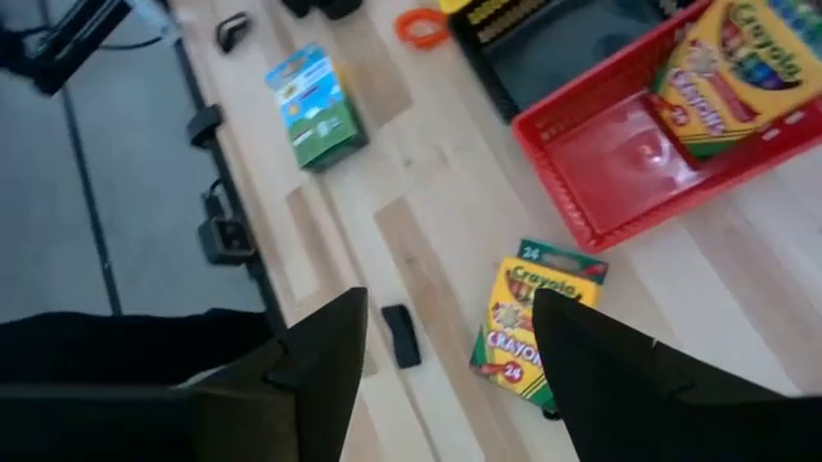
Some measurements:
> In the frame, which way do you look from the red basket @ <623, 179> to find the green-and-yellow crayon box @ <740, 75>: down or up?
Up
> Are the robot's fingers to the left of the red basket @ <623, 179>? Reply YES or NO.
YES
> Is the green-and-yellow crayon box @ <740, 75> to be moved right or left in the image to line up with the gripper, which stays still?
Left
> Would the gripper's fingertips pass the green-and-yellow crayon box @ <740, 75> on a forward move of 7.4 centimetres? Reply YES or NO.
NO
